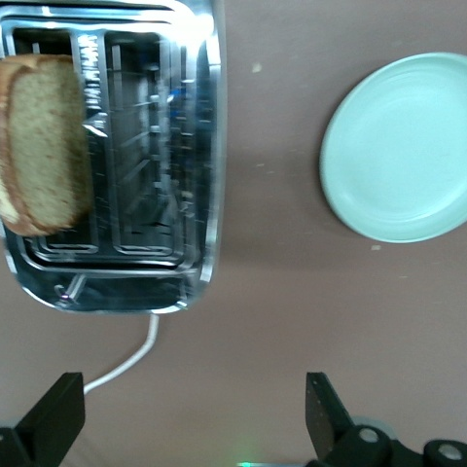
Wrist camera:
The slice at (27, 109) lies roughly 6.6 inches from the fingertips.
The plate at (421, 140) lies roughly 14.8 inches from the fingertips.
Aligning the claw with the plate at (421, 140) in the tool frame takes 9.1 inches right and 5.8 inches up.
